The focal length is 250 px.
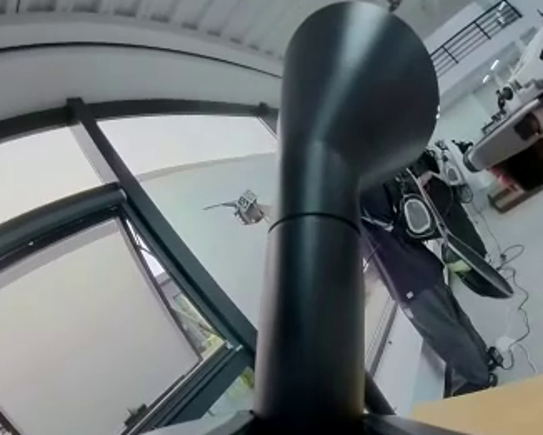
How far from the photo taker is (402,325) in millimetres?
1481

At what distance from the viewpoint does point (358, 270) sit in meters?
0.095

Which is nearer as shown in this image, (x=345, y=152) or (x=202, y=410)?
(x=345, y=152)

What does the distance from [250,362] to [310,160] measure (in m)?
0.949

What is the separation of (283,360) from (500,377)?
1.617 metres

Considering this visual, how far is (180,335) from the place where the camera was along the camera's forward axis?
1020 mm

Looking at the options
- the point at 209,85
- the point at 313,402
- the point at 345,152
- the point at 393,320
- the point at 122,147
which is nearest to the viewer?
the point at 313,402

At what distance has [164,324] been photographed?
1003mm

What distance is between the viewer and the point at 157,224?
1006 millimetres

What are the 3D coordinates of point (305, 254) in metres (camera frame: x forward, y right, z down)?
(0.095, 0.013, 0.014)

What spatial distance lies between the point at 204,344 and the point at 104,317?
0.434 metres

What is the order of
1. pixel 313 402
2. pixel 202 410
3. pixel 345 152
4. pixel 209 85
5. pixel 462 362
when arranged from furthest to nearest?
pixel 209 85
pixel 462 362
pixel 202 410
pixel 345 152
pixel 313 402

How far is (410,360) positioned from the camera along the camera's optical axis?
1068 mm

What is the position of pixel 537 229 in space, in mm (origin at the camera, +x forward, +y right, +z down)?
(1686, 2495, -80)

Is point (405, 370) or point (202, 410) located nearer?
point (202, 410)

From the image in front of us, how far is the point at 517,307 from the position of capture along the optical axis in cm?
116.4

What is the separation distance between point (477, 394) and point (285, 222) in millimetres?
602

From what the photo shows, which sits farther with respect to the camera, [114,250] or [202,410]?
[114,250]

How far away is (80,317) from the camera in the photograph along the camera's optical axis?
0.798m

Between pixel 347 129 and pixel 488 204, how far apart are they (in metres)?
4.137

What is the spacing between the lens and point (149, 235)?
0.977 meters

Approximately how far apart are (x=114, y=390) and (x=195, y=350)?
0.393m

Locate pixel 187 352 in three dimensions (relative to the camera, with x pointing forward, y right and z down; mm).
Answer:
(990, -391, 574)
